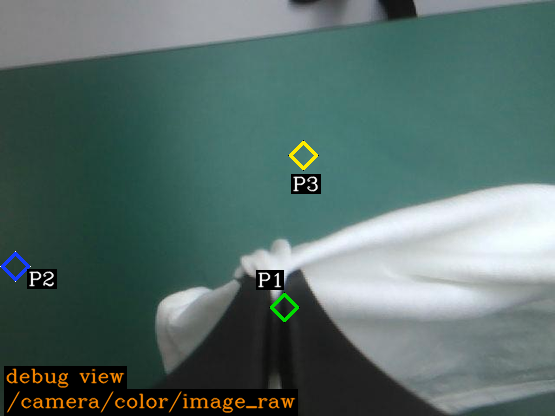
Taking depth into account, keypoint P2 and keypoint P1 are 423 mm apart.
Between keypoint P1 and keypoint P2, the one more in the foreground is keypoint P1.
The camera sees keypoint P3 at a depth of 508 mm.
